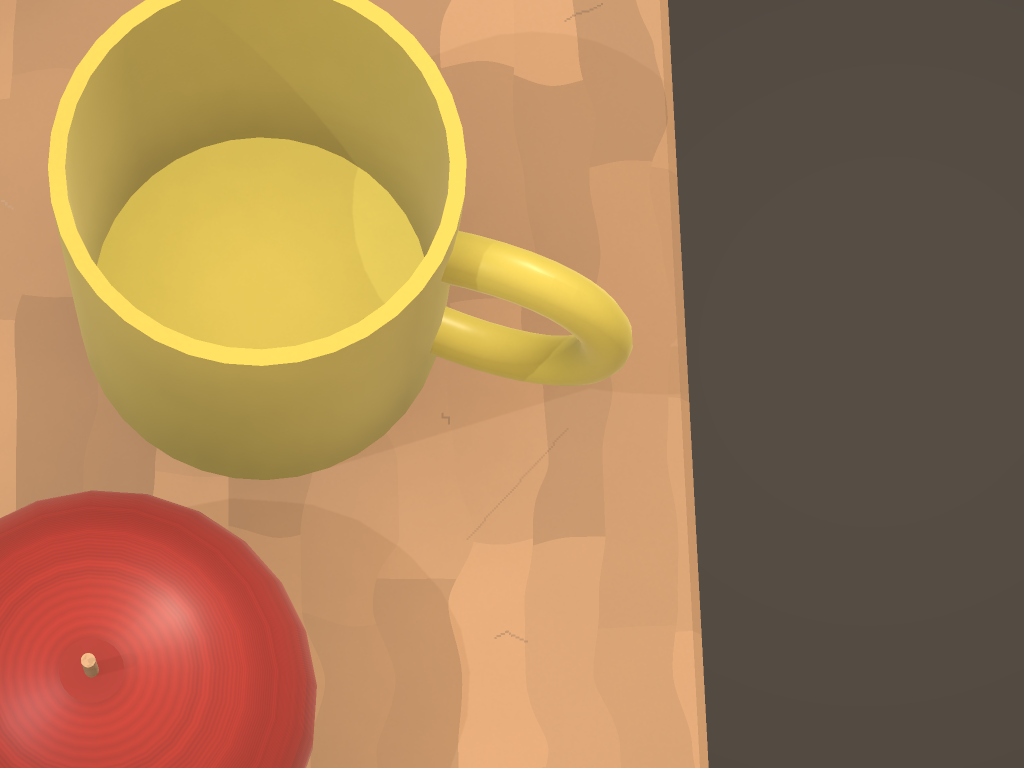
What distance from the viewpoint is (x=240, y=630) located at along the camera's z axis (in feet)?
1.92

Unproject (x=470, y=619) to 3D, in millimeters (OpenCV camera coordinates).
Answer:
(-8, 47, 653)

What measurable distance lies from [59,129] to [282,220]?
9.3 centimetres

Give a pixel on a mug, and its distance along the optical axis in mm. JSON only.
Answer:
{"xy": [287, 235], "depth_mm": 667}

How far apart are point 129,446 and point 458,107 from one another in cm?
9.8

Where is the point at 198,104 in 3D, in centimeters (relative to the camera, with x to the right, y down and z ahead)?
(-6.2, -5.5, 64.5)

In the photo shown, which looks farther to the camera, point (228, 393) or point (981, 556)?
point (981, 556)

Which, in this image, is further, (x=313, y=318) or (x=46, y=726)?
(x=313, y=318)

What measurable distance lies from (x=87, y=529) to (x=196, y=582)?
0.072ft

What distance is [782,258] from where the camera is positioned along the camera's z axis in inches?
55.22

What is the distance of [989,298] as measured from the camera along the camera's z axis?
1.40 m

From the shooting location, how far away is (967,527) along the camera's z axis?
1.38 meters

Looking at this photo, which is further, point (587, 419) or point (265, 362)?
point (587, 419)

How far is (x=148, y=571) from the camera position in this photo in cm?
58.2

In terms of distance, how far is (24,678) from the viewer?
572 millimetres

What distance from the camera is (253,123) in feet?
2.17

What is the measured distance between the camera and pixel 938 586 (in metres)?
1.37

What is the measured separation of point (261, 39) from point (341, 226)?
0.202ft
